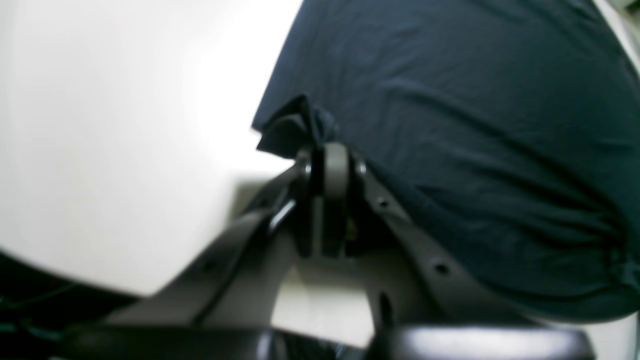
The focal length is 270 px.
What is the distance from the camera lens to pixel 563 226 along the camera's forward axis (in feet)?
0.88

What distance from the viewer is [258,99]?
189 millimetres

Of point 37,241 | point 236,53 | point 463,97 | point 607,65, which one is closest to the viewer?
point 37,241

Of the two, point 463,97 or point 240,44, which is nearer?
point 240,44

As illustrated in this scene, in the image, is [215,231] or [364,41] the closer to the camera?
[215,231]

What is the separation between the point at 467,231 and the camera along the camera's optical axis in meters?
0.23

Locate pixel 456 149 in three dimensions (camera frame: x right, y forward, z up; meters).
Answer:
(0.120, 0.247, 0.030)

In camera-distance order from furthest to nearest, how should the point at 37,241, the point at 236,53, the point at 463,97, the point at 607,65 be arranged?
1. the point at 607,65
2. the point at 463,97
3. the point at 236,53
4. the point at 37,241

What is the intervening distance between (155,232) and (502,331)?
0.531 ft

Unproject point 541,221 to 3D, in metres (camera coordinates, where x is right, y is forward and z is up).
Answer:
(0.208, 0.259, -0.037)

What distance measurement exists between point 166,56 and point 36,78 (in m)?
0.07

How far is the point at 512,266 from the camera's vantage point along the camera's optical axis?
0.795ft

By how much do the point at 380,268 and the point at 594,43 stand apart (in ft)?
1.89

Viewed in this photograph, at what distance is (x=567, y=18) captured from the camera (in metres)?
0.39

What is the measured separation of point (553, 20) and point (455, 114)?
28.5cm

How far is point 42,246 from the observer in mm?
131

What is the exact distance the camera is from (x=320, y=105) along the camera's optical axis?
0.21m

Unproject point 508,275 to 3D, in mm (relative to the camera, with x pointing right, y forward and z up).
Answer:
(161, 236, -81)

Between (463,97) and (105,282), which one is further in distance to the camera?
(463,97)

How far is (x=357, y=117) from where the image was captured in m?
0.22

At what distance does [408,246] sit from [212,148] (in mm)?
142

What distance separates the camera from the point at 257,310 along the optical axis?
0.245 ft

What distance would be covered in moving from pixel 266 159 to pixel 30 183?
12.1 centimetres
